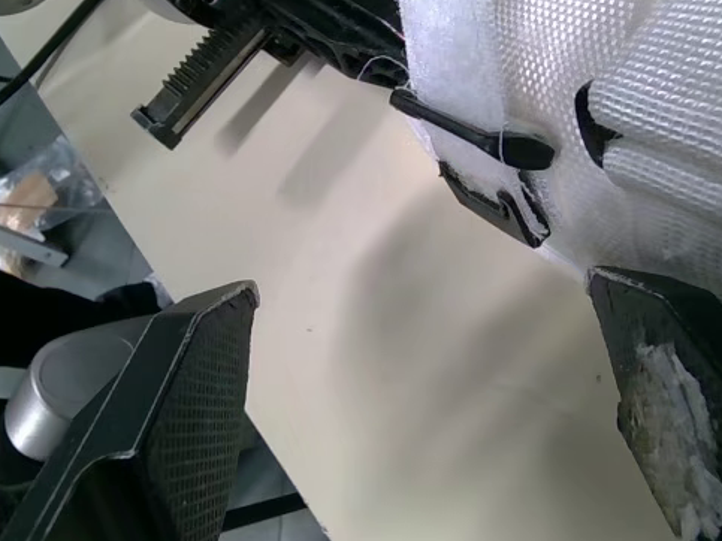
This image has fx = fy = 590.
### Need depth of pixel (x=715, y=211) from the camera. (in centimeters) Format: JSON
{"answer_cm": 6.7}

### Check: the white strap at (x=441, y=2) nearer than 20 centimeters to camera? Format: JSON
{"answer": true}

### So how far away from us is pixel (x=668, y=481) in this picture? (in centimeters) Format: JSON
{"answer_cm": 7.6}

